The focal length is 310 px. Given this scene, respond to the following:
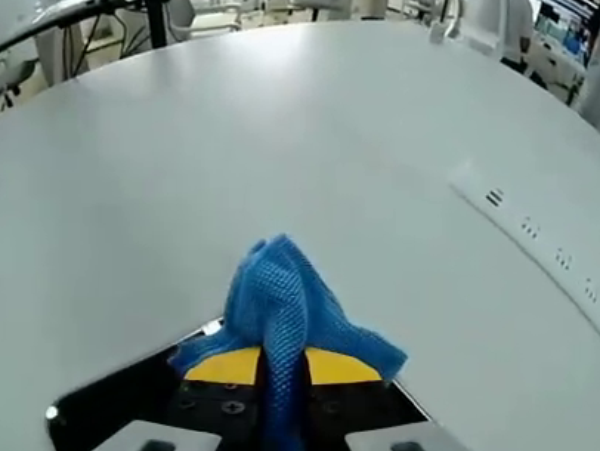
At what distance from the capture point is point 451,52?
564mm

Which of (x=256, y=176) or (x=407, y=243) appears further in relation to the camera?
(x=256, y=176)

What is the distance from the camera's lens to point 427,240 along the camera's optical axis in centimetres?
20.2

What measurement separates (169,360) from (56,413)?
72mm

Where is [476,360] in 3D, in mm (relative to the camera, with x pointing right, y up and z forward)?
(104, -78, 148)

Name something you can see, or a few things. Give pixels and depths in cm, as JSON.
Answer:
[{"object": "blue cloth", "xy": [285, 299], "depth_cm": 12.1}]

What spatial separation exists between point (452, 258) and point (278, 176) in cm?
13.9

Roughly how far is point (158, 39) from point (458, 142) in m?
0.64

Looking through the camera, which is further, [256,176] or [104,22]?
[104,22]

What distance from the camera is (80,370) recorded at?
0.12 meters

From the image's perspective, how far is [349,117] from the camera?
29.7cm

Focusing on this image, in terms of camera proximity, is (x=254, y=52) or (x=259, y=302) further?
(x=254, y=52)

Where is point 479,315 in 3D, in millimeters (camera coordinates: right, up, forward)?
(114, -57, 166)

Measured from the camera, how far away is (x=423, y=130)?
0.978 ft

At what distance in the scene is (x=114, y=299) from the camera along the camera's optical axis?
5.94 inches

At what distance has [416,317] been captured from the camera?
165mm

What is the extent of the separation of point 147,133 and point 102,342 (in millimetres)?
196

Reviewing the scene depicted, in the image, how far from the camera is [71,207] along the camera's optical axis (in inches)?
7.43
